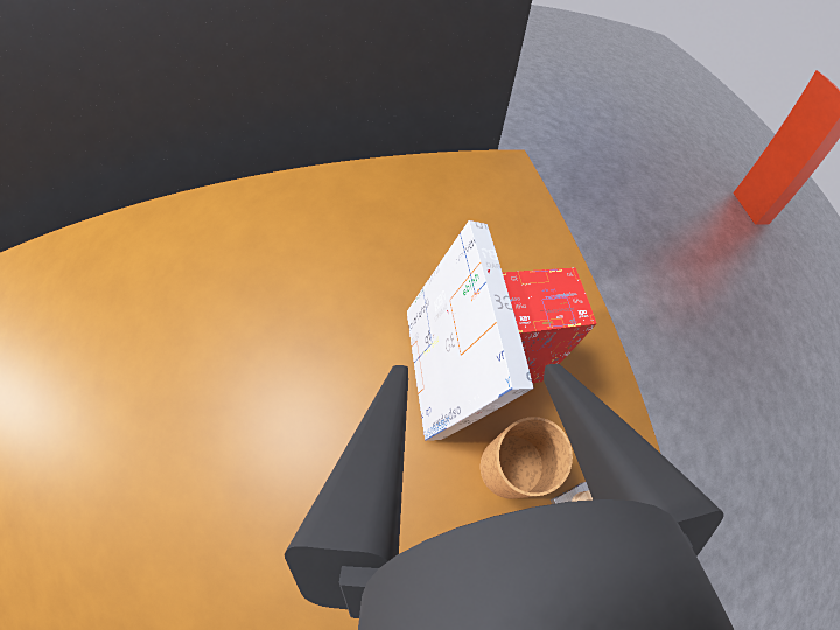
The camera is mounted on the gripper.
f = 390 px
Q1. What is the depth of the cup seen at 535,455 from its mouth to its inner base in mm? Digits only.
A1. 72

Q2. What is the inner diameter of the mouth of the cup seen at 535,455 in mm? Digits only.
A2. 68

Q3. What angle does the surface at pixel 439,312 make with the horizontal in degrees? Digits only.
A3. 72

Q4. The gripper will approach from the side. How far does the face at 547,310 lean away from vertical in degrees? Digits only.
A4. 90

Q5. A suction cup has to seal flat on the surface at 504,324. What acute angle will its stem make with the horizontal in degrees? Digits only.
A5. 72

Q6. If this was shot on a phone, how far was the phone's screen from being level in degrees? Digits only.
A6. 29

